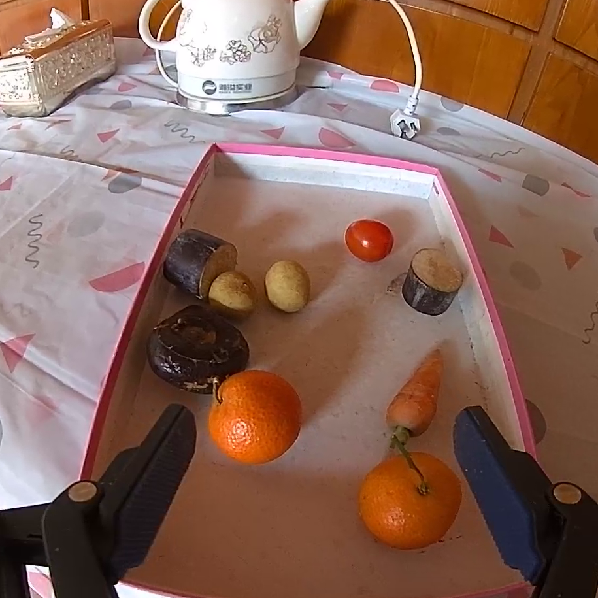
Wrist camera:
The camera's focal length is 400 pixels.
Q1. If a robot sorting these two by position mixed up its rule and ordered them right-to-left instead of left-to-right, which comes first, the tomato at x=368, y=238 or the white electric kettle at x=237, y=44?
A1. the tomato

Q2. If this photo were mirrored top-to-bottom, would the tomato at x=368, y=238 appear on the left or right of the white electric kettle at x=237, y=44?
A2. right

